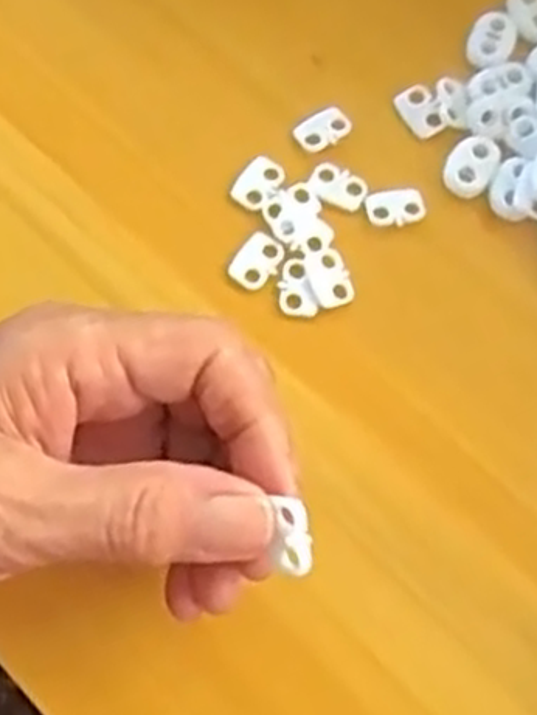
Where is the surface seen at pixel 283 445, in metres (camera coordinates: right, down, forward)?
(0.003, 0.020, 0.258)

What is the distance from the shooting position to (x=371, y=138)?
350 mm

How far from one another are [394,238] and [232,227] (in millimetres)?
52

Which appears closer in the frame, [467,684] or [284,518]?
[284,518]

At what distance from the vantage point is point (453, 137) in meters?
0.348

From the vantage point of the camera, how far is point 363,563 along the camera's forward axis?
1.035 ft

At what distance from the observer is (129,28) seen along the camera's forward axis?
358 mm

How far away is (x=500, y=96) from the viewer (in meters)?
0.349

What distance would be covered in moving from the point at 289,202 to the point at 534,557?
0.419 ft

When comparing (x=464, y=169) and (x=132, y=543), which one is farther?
(x=464, y=169)

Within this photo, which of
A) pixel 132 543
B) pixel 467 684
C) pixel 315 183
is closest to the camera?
pixel 132 543

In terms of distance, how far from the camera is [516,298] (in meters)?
0.337

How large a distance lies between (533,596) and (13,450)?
0.157 meters

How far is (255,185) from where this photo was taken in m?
0.341

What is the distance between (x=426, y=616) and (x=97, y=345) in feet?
0.423

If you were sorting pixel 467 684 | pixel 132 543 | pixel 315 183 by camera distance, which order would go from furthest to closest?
pixel 315 183 > pixel 467 684 > pixel 132 543

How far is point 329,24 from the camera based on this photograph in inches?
14.22

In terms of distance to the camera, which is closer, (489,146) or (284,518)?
(284,518)

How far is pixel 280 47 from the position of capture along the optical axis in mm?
358

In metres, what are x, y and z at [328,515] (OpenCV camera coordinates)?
(0.017, 0.044, 0.316)

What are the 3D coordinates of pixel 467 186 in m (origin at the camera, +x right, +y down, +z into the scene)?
(0.065, -0.056, 0.343)

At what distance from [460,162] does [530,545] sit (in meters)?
0.119

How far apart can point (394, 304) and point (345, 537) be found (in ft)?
0.236
